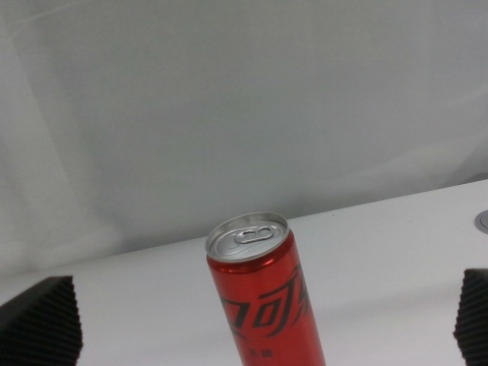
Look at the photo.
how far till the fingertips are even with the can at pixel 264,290 Still 124 millimeters.
